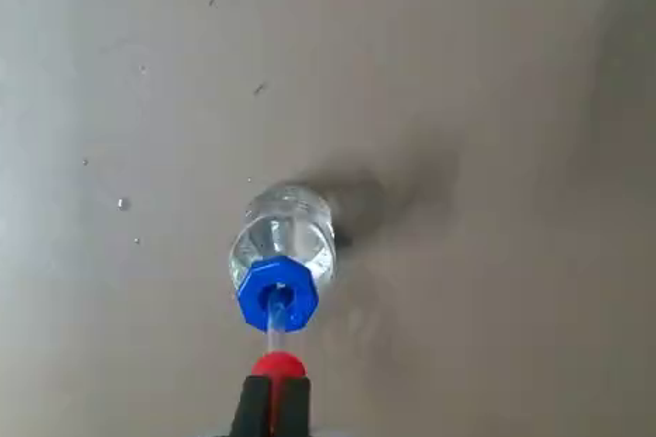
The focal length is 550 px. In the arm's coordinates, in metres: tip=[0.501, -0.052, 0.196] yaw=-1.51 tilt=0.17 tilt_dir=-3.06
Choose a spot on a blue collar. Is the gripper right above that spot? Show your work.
Blue collar: pixel (278, 288)
Going straight down, the gripper lands at: (290, 279)
Offset right in the image ≈ -0.005 m
Offset up in the image ≈ -0.007 m
Image right, in the arm's axes = (cos(yaw), sin(yaw)) = (cos(-1.51), sin(-1.51)) = (0.061, -0.998)
Image up, in the arm's axes = (-sin(yaw), cos(yaw)) = (0.998, 0.061)
Move = offset right · image right + offset up · image up = -0.005 · (0.061, -0.998) + (-0.007) · (0.998, 0.061) = (-0.007, 0.005) m
New position = tip + move = (0.501, -0.052) + (-0.007, 0.005) = (0.494, -0.047) m
Length of the move = √((-0.007)² + 0.005²) = 0.009 m
Lined up (within 0.02 m)? 0.009 < 0.02, so yes
